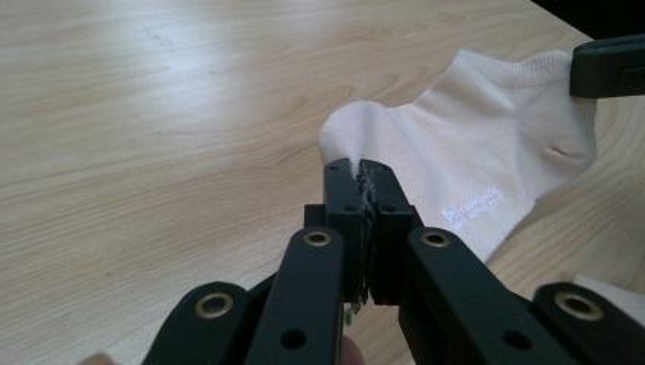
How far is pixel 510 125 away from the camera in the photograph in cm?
17.0

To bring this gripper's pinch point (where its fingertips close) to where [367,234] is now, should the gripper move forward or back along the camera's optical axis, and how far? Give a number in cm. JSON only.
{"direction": "back", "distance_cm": 2.8}

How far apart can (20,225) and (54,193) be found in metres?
0.018

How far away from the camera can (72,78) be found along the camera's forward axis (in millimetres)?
199

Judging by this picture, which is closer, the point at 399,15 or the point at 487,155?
the point at 487,155

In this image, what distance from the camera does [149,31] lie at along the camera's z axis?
9.55 inches

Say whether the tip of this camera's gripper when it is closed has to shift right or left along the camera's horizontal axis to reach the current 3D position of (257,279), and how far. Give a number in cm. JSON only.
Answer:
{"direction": "left", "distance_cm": 3.9}

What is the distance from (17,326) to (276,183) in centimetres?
11.9

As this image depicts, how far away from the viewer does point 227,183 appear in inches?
6.98

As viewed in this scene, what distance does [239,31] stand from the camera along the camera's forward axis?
266 mm

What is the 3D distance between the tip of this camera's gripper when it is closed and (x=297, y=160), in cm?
9.0

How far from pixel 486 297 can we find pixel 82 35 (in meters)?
0.282

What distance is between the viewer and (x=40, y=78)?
0.194 m

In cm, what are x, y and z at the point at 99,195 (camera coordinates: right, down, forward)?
(-10.8, 0.6, 15.8)

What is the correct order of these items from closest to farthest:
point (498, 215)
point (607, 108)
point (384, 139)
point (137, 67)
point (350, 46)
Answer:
point (384, 139) → point (498, 215) → point (137, 67) → point (350, 46) → point (607, 108)

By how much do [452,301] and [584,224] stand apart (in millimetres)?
220

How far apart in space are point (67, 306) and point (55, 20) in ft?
0.681

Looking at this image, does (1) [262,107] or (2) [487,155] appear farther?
(1) [262,107]

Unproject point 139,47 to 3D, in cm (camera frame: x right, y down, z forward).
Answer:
(-12.8, -9.4, 22.9)

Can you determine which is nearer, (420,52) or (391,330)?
(391,330)

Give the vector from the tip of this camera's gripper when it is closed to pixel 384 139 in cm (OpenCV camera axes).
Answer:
(1.5, -2.5, 1.7)

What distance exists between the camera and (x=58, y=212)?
0.149 metres

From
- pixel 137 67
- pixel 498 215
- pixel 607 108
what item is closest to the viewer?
pixel 498 215

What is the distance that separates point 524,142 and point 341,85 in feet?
0.432

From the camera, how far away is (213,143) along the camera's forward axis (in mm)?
191

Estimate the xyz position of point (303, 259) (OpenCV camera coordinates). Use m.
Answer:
(-0.004, 0.016, 0.067)

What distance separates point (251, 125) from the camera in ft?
0.678
